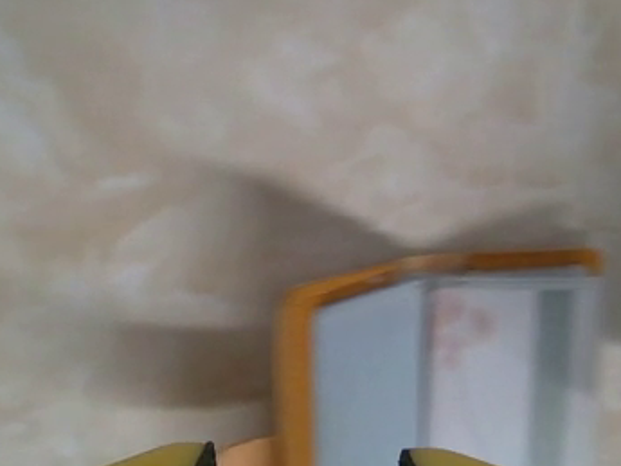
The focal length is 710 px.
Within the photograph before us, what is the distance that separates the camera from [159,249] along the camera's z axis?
0.671ft

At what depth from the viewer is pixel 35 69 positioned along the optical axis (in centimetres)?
18.4

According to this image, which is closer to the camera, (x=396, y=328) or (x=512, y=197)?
(x=396, y=328)

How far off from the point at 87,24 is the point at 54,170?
4.0 cm

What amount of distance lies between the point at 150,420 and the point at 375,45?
0.444 feet

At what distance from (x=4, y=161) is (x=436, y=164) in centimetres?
13.7

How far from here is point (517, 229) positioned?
0.862 ft

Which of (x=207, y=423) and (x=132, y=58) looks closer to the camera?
(x=132, y=58)

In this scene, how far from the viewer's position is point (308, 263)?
0.23 m

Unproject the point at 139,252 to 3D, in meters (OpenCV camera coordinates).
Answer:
(-0.049, 0.006, 0.202)

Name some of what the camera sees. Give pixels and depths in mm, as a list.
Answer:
- holder (371, 412): 209 mm

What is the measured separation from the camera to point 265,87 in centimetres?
21.3

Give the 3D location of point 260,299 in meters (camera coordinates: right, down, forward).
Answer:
(-0.016, 0.021, 0.220)

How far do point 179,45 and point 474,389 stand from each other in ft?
0.48

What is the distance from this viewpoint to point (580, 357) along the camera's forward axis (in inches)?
9.58

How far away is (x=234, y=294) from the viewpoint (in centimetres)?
21.6

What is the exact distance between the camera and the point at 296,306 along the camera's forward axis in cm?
18.2

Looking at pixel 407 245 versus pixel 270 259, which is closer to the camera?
pixel 270 259
